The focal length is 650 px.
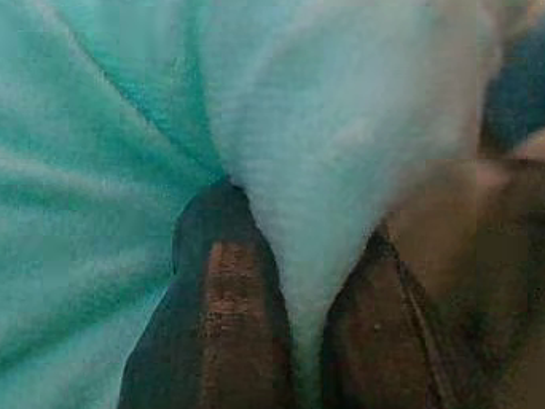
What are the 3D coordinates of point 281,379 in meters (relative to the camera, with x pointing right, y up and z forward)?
(0.001, -0.016, 0.062)

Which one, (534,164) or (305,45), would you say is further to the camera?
(534,164)

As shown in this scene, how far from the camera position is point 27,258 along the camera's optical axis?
93 millimetres

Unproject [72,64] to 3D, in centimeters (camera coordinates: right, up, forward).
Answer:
(-3.2, 2.3, 10.2)

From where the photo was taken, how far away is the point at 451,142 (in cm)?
7.6

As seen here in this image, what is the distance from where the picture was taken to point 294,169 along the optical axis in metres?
0.07

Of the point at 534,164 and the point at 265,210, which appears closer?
the point at 265,210

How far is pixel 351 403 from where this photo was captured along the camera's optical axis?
0.06 m

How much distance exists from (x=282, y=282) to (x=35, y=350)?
0.04m

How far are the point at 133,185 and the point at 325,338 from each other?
46 mm

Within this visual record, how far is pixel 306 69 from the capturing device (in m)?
0.07

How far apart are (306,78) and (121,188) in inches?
1.53

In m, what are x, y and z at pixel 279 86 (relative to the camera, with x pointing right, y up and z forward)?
(0.001, 0.014, 0.076)

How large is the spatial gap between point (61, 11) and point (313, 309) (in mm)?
71

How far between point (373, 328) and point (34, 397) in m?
0.04

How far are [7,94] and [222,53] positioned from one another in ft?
0.13

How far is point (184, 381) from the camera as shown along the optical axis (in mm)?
60

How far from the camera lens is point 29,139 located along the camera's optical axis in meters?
0.10

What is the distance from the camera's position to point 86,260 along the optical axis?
0.10 m

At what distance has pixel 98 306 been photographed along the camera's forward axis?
3.61 inches
